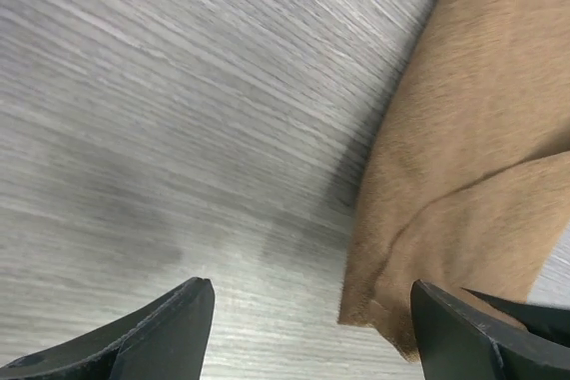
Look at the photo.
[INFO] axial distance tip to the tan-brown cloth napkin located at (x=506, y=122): 5.4 inches
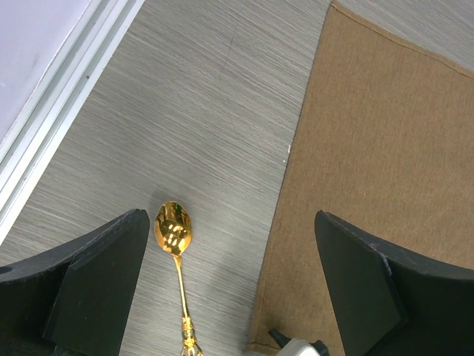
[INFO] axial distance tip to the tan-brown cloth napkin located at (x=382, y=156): 8.1 inches
